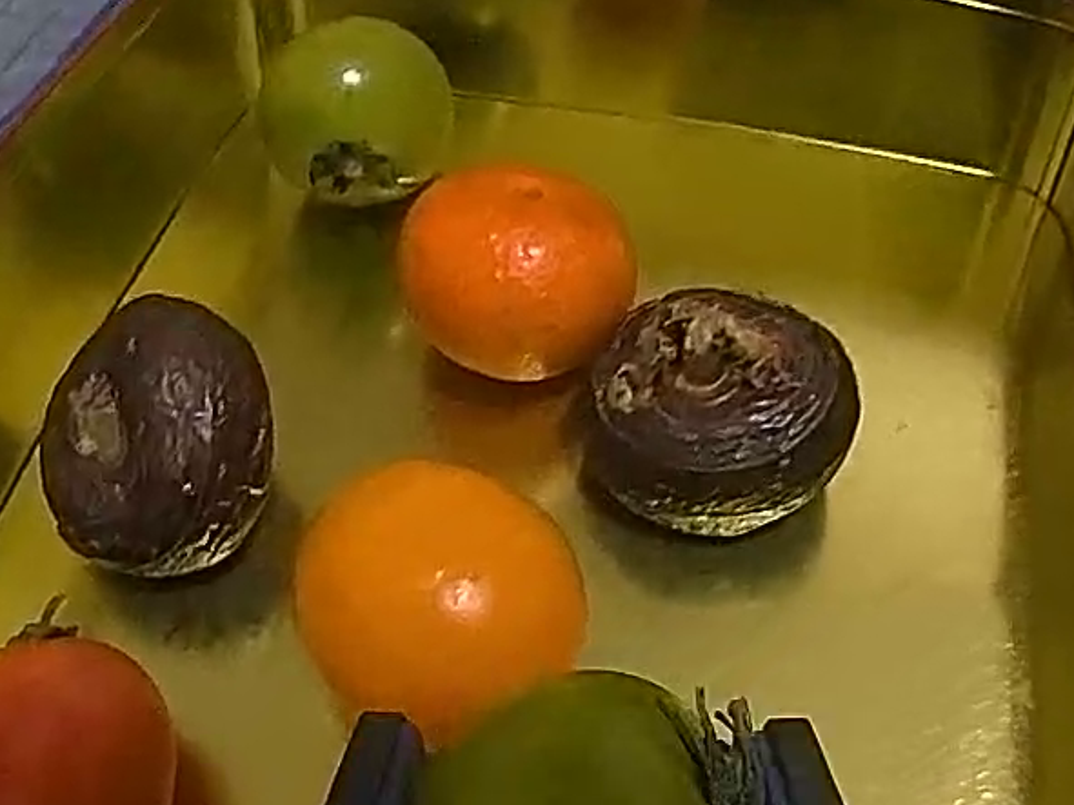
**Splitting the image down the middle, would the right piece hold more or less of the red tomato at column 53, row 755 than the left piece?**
less

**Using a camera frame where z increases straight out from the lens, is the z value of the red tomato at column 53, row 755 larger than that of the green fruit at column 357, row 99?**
no

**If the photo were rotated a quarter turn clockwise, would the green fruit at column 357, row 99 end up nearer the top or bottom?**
top

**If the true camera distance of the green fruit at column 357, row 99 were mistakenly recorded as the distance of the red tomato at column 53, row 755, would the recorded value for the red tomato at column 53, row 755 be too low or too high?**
too high

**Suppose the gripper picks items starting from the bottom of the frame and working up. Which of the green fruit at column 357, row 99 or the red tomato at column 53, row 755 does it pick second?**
the green fruit

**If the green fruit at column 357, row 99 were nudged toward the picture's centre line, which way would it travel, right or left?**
right

